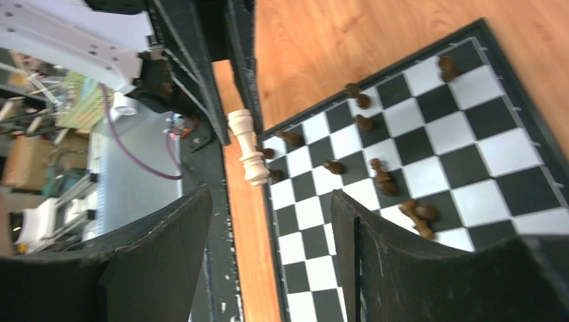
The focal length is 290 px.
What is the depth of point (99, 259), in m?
0.060
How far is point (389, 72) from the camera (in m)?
0.339
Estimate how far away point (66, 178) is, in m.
2.633
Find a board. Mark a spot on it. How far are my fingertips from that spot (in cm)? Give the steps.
Where the fingertips would meet: at (270, 194), depth ≈ 14.9 cm
Board: at (461, 142), depth ≈ 27.8 cm
Forward = object depth - fingertip depth = 27.8 - 14.9 = 12.9 cm
Right of the fingertips ≈ 18.1 cm
Down from the fingertips ≈ -3.4 cm
Straight-line distance = sqrt(forward^2 + right^2 + down^2) = sqrt(12.9^2 + 18.1^2 + (-3.4)^2) = 22.5 cm
